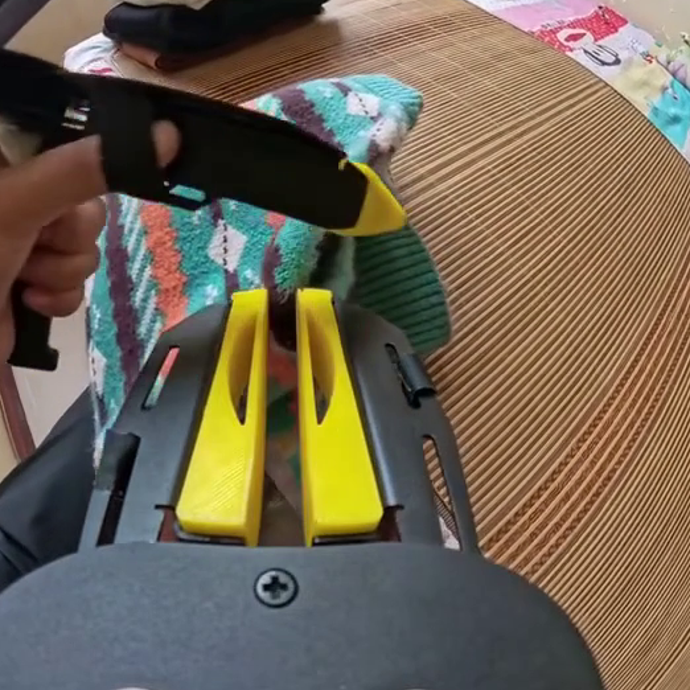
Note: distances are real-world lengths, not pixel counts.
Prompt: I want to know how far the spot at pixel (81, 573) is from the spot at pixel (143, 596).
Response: ~1.1 cm

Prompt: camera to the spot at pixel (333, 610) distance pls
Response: ~4.6 cm

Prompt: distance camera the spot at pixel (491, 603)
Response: ~4.8 cm

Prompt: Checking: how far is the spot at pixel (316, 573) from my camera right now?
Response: ~4.9 cm

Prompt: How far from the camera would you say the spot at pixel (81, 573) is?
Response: ~4.1 cm

